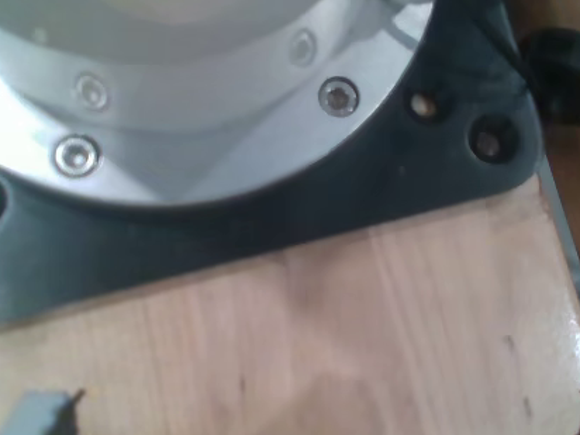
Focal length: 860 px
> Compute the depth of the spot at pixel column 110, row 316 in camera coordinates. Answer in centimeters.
~19.3 centimeters.
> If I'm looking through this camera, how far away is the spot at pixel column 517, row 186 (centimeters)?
~20.1 centimeters.
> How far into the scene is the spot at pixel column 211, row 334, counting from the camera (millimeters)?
~194 millimeters.
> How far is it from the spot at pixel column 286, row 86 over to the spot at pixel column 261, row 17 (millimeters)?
~43 millimeters.
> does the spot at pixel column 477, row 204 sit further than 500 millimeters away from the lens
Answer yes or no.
No.
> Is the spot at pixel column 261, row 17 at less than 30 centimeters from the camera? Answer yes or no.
Yes.
